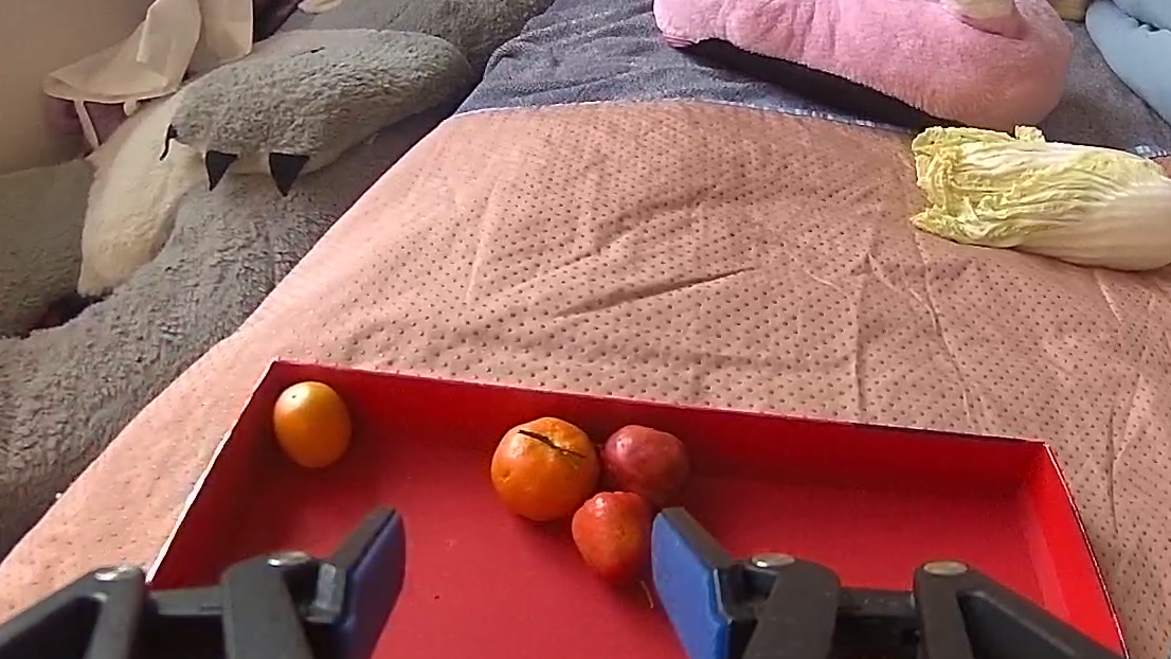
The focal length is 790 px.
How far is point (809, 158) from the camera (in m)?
0.507
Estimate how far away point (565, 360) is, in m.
0.362
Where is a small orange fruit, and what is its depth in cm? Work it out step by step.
Pixel: (542, 464)
Edge pixels: (521, 516), (568, 422)
Size in the image = √((568 − 521)² + (516 − 422)²) = 105 px
True size ≈ 3.8 cm
Depth = focal length × true size / size in the image = 790 × 3.8 / 105 = 28.6 cm
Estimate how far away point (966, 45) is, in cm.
48.7
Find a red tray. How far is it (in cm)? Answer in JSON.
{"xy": [506, 641], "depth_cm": 25.1}
